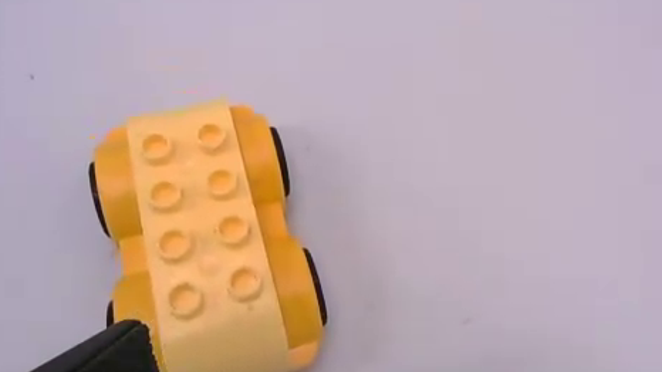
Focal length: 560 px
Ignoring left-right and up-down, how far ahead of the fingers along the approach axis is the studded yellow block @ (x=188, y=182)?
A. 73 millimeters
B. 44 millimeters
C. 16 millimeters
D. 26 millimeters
A
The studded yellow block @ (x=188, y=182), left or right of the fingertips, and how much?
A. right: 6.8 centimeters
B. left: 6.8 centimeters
B
